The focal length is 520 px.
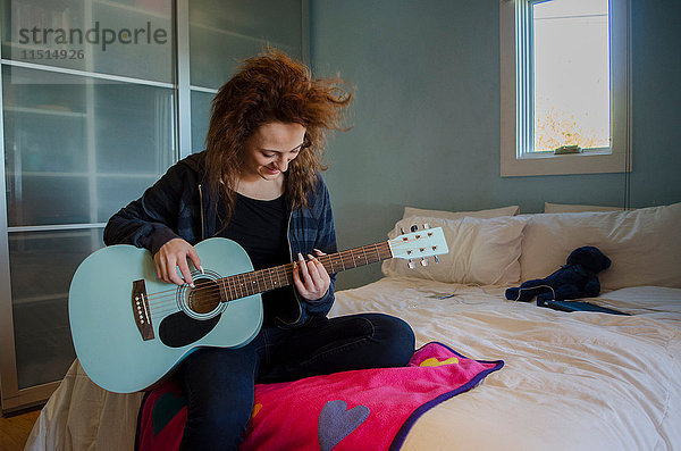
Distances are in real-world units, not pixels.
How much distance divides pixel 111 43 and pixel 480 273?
2.06m

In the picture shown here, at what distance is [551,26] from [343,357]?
209 cm

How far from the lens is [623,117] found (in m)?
2.21

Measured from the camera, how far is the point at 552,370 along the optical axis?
1122 millimetres

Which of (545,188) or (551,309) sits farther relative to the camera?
(545,188)

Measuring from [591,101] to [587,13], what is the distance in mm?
403

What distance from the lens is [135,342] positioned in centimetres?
108

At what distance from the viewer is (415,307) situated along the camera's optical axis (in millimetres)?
1834

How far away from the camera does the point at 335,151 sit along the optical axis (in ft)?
11.0

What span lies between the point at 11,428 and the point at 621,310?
2315 mm

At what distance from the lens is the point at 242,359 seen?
1105 mm

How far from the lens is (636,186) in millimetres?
2188

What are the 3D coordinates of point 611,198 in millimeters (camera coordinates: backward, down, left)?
(-2238, -118, -1175)

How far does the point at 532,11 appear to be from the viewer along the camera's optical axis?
2510 millimetres

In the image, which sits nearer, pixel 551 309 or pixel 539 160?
pixel 551 309

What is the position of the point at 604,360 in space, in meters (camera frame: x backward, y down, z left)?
(-1.17, 0.31, -0.60)

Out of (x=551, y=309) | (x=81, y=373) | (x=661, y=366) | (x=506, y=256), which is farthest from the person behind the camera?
(x=506, y=256)

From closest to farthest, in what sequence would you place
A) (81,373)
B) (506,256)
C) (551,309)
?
(81,373)
(551,309)
(506,256)

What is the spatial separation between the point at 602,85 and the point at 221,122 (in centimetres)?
185

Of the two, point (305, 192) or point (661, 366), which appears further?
point (305, 192)

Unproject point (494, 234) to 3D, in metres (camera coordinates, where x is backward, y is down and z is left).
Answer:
(-2.19, 0.04, -0.65)

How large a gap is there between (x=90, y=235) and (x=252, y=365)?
1735 millimetres

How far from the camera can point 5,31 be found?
2.21m
